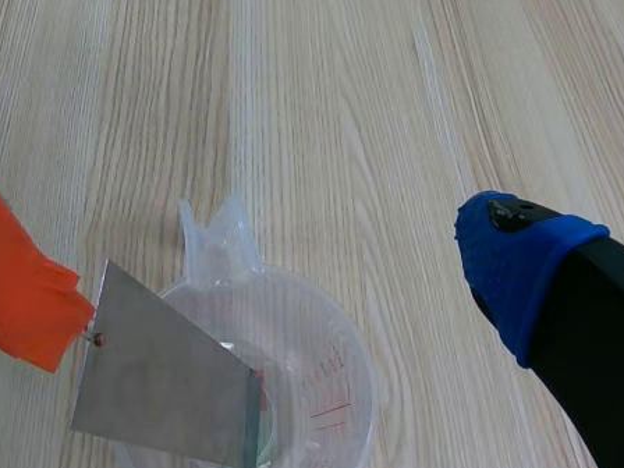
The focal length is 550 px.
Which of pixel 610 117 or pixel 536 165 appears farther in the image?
pixel 610 117

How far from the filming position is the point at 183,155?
0.319 m

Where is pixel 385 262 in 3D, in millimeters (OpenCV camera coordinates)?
(41, 16, 317)

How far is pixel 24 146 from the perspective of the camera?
301mm

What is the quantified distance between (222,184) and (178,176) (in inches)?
1.00

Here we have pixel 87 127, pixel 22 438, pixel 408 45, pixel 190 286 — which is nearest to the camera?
pixel 190 286

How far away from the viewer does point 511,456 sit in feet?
0.934

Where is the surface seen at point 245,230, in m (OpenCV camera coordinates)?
(-0.037, -0.002, 0.303)

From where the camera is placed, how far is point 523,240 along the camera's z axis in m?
0.095

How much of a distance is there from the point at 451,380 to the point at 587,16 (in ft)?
1.119

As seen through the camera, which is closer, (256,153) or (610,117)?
(256,153)

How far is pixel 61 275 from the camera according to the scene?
0.306ft

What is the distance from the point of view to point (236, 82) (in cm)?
35.0

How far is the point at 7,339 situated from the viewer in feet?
0.283

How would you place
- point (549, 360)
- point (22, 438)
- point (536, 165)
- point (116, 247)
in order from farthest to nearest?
point (536, 165) > point (116, 247) > point (22, 438) > point (549, 360)

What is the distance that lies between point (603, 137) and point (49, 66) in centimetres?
38.2

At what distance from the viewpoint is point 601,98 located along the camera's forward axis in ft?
1.351

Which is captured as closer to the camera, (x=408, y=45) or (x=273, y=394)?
(x=273, y=394)

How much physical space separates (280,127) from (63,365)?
0.604 feet

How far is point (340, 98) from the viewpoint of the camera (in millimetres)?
362

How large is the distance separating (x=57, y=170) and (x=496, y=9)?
0.353 m

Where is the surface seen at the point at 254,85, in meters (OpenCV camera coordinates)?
(-0.038, -0.098, 0.352)

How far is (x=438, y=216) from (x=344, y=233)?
61mm
